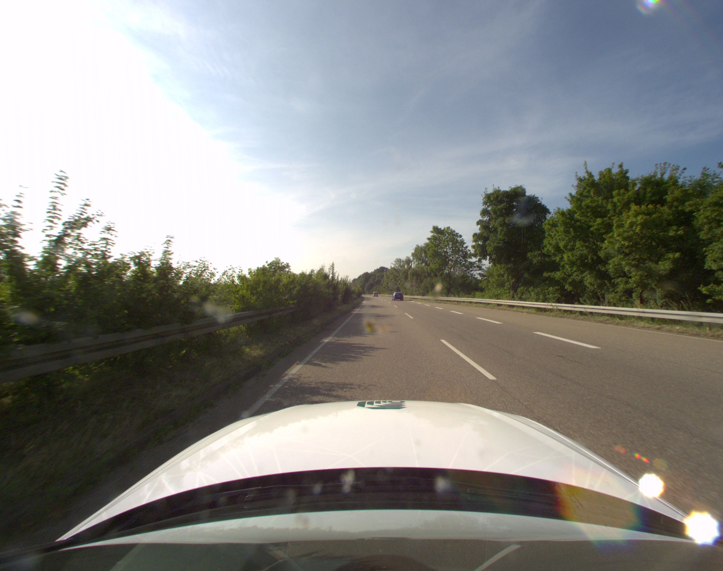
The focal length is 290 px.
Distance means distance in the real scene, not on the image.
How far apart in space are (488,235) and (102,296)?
88.0 feet

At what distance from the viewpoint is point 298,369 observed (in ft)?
19.7

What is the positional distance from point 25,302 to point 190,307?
2015 millimetres

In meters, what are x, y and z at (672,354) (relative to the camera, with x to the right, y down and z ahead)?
(7.29, 1.58, 6.45)

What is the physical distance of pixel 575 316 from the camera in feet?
49.6

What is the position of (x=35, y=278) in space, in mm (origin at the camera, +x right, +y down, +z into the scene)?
(-3426, -74, 3303)

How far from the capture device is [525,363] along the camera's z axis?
19.6 ft

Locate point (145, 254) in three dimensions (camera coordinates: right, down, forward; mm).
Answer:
(-3124, -438, 4459)

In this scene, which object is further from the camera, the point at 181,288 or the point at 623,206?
the point at 623,206

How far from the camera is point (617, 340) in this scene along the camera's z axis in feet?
27.6

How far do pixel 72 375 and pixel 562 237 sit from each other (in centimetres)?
2281

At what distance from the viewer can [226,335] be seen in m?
7.06

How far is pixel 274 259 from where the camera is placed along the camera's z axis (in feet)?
230

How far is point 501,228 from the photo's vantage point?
2410 cm

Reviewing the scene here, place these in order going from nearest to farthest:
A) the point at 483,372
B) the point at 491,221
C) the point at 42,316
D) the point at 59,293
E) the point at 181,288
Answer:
the point at 42,316 < the point at 59,293 < the point at 181,288 < the point at 483,372 < the point at 491,221

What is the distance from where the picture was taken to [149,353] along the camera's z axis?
15.1 ft

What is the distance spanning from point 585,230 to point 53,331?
73.3ft

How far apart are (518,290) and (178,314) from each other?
2711 cm

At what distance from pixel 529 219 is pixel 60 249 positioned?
27668 mm

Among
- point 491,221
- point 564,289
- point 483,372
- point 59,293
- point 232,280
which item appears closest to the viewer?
point 59,293

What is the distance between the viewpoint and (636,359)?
612 cm

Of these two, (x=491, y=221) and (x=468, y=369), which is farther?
(x=491, y=221)

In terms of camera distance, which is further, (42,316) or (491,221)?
(491,221)
